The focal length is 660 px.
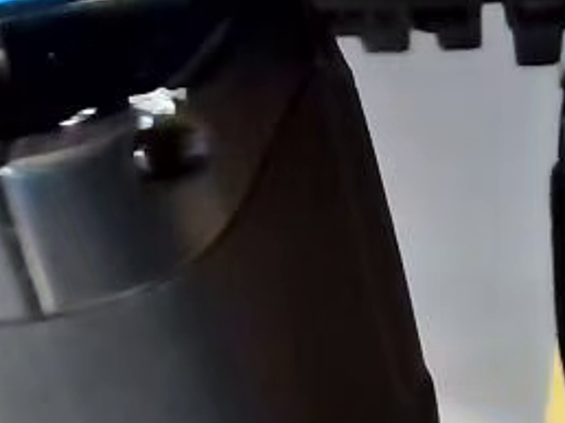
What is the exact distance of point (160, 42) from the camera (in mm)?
65

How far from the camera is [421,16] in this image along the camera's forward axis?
86mm

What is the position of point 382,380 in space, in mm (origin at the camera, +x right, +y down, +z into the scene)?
(11, 19, 77)

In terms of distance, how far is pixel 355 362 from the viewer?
73 millimetres

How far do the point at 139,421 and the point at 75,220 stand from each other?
18 mm

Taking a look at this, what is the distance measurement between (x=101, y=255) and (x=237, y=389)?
0.054 feet

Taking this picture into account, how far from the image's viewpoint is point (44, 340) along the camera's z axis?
62 mm

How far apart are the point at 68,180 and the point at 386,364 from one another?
4.2 centimetres

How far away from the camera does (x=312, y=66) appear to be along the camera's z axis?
6.7 cm

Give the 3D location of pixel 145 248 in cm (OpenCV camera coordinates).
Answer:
(-1.0, 0.3, 5.6)

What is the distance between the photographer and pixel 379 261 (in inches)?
3.08

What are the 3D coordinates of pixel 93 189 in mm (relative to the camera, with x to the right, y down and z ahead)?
(-14, -2, 54)

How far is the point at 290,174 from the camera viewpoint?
0.063 metres

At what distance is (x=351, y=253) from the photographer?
0.235ft

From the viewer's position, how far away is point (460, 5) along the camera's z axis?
0.272 ft
